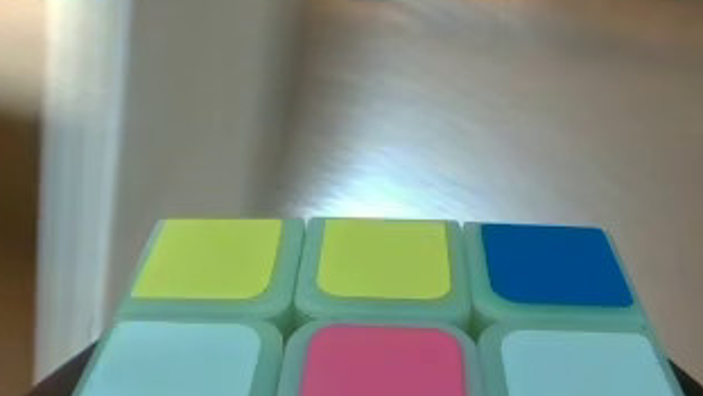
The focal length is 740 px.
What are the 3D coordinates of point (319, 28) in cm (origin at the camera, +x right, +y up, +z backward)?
(-0.9, 5.2, -22.0)

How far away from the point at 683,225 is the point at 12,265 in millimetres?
223

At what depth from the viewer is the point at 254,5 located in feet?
0.688

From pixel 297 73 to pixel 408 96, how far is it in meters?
0.035

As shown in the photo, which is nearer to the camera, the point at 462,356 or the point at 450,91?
the point at 462,356

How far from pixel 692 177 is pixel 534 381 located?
15.7 cm

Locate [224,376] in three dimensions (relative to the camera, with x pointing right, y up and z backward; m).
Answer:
(-0.012, -0.017, -0.076)

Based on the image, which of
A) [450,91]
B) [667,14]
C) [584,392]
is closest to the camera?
[584,392]

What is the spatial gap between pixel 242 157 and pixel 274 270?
5.61 inches

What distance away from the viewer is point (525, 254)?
88 millimetres

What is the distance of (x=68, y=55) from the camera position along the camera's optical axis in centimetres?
24.2

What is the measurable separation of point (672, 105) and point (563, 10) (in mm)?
41

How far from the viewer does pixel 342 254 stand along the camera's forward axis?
8.8 cm

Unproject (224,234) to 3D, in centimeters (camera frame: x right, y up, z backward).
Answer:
(-1.5, -0.4, -9.2)

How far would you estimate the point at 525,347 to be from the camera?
7.7 centimetres

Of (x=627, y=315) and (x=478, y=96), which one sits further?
(x=478, y=96)

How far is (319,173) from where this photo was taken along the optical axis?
0.769ft

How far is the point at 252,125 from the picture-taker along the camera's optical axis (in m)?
0.229

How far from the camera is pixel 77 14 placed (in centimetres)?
23.7

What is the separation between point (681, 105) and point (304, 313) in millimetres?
159

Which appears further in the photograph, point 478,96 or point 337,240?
point 478,96

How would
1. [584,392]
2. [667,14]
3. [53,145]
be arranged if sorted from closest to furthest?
[584,392], [667,14], [53,145]

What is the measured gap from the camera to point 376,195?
0.762 feet
